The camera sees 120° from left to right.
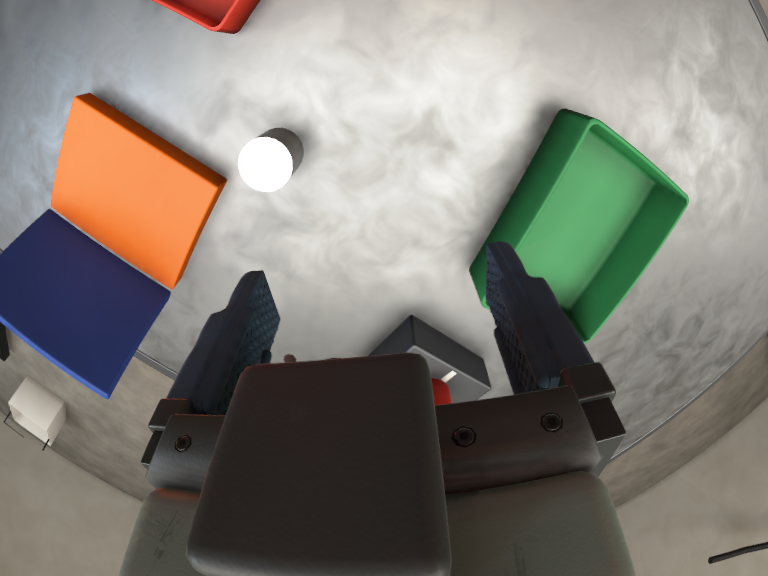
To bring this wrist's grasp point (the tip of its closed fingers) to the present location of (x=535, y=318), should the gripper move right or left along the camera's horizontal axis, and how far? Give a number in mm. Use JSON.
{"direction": "right", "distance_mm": 49}

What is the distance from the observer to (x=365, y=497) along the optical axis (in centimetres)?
3.7

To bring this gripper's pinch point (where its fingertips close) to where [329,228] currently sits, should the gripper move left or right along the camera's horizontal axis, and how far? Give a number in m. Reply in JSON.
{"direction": "left", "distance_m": 0.057}

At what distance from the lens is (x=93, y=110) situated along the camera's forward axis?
277mm

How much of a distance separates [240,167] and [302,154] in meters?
0.068

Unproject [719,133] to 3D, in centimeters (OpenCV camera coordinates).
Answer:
(44.1, -20.3, 30.8)

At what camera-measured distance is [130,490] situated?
297.1cm

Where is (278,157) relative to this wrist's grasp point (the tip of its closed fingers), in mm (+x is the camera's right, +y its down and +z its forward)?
(-90, -113, 144)

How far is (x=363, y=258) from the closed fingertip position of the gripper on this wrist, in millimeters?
265

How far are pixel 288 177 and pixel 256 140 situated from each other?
4.5 cm

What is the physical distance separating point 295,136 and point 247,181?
0.067m

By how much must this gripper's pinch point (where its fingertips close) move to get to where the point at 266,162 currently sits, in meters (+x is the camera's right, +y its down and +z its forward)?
(-0.102, -0.110, 0.146)

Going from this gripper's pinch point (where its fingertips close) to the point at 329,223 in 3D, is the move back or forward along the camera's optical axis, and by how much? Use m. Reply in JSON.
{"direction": "forward", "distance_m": 0.237}

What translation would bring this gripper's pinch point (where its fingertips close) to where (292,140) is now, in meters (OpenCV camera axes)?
(-0.083, -0.137, 0.163)

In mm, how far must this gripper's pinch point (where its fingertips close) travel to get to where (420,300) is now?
300

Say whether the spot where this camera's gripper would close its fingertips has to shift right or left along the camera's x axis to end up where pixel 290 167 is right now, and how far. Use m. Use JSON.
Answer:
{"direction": "left", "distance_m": 0.080}

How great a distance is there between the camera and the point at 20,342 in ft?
5.654

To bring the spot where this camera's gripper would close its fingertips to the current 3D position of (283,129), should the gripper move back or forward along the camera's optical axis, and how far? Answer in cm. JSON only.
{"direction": "forward", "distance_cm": 17.2}

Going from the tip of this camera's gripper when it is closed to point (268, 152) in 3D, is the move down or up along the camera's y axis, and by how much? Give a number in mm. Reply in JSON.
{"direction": "up", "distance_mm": 118}

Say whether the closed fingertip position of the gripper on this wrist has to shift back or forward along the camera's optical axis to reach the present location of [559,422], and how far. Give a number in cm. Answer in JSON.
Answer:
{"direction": "back", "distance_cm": 9.5}
